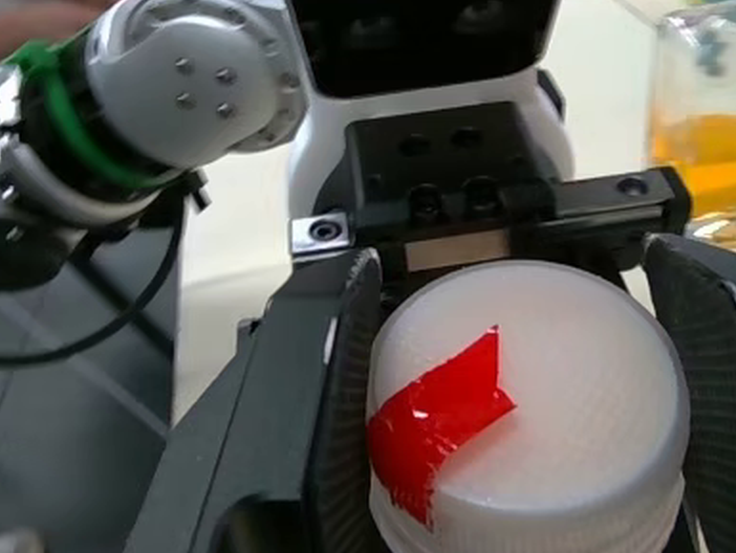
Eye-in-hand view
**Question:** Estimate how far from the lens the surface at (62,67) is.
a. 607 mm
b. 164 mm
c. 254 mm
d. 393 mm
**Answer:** c

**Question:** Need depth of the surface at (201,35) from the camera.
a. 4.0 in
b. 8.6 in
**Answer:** b

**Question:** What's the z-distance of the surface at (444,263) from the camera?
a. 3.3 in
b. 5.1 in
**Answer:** b

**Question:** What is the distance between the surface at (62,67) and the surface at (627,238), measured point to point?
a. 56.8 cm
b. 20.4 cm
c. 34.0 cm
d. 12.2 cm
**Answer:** b

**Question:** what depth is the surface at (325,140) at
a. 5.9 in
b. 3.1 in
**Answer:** a

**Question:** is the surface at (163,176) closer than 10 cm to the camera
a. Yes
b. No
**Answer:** b

